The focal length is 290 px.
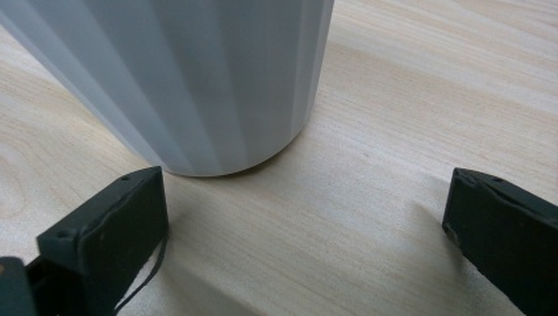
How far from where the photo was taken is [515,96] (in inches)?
4.89

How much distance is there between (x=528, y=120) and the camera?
0.118m

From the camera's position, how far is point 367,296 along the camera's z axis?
0.088 metres

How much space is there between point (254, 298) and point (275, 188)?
3.7cm

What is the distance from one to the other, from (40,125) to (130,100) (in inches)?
3.40

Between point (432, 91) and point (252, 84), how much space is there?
0.096 meters

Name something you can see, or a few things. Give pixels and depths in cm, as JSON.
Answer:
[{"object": "mug", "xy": [191, 79], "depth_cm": 5.8}]

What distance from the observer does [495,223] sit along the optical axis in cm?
6.5

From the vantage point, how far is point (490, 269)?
2.67 inches

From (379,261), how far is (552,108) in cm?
10.4

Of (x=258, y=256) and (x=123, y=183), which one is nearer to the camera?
(x=123, y=183)

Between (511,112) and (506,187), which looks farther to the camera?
(511,112)

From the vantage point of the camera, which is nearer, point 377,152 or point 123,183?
point 123,183

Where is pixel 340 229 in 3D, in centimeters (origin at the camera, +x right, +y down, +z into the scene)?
(2.1, 2.5, 9.8)

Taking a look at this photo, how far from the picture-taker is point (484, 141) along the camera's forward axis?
0.114m

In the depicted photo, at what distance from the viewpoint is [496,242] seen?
0.215 feet

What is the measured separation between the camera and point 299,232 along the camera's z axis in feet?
0.320

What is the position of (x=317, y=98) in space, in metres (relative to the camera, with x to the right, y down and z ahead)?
(0.017, -0.026, 0.124)
